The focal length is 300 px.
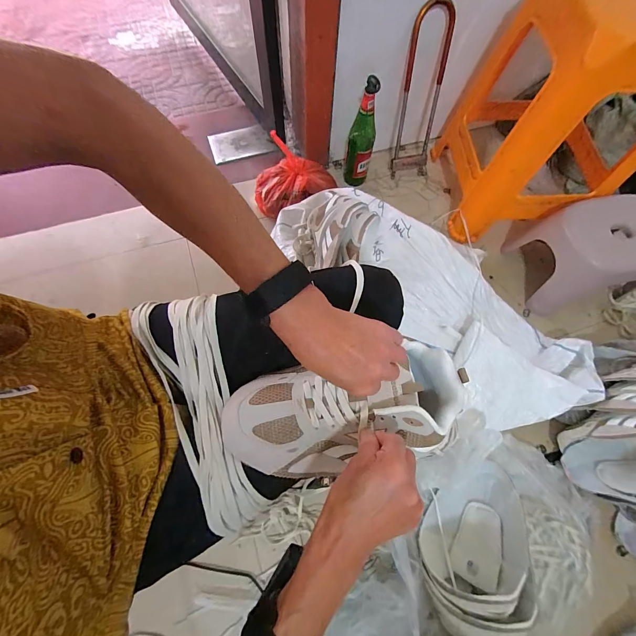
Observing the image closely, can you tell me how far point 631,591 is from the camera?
1.997 feet

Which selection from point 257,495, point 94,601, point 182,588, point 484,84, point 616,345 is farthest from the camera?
point 484,84

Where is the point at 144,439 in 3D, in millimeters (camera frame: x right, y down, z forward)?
(-181, 127, 319)

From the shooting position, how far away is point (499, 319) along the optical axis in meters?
0.779

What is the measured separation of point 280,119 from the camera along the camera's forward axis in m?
1.112

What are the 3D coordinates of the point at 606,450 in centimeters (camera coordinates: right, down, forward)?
(64.0, 29.4, 67.7)

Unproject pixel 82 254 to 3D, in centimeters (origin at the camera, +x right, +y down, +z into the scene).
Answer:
(-62.8, -17.0, 81.3)

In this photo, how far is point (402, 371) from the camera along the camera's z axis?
13.04 inches

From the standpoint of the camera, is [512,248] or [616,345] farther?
[512,248]

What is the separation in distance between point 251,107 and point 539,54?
0.807 meters

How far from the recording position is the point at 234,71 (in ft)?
3.095

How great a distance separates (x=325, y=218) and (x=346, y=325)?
426mm

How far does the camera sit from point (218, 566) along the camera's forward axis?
23.54 inches

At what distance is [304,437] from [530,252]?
0.813 meters

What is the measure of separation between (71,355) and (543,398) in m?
0.826

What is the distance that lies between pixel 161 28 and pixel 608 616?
2.037m

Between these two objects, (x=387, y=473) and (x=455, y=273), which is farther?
(x=455, y=273)

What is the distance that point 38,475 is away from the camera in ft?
0.693

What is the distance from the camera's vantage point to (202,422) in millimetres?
338

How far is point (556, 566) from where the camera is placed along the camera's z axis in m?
0.555

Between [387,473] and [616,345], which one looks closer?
[387,473]

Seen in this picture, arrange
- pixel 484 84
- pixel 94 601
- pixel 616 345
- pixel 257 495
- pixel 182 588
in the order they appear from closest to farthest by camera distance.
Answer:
pixel 94 601
pixel 257 495
pixel 182 588
pixel 616 345
pixel 484 84

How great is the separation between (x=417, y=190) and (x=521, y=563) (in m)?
0.923
